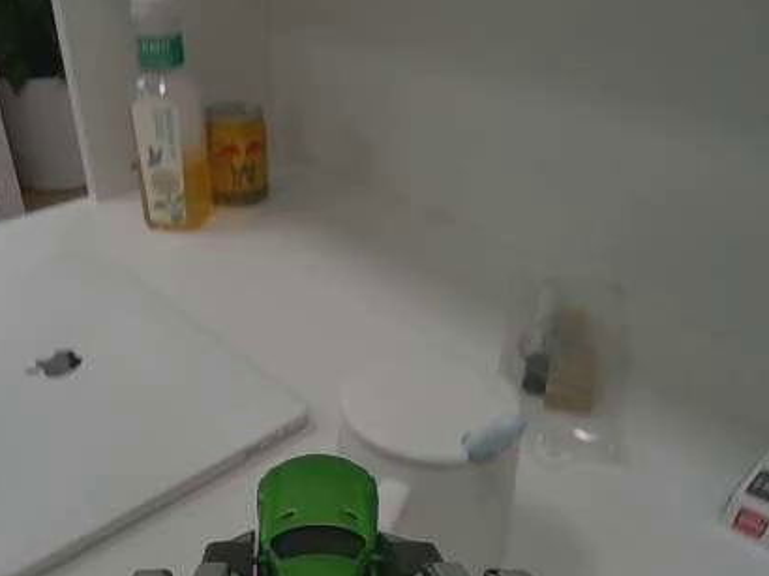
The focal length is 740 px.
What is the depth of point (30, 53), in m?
2.551
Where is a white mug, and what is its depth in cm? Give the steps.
Pixel: (434, 426)
Edges: (341, 451), (513, 474)
Size in pixels = √((513 − 341)² + (474 − 451)²) = 174 px
Physical size ≈ 8.0 cm
Distance from the camera = focal length × physical size ÷ size in pixels = 740 × 8.0 ÷ 174 = 34.0 cm
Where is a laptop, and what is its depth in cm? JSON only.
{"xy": [59, 402], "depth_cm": 48.3}
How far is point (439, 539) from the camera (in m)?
0.337
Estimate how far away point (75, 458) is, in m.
0.440
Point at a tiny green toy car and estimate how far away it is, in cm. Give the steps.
Pixel: (317, 501)
Edges: (260, 540), (378, 537)
Size in pixels = √((378 − 260)² + (540 − 537)²) = 118 px
Physical size ≈ 3.1 cm
Distance from the camera = focal length × physical size ÷ size in pixels = 740 × 3.1 ÷ 118 = 19.4 cm
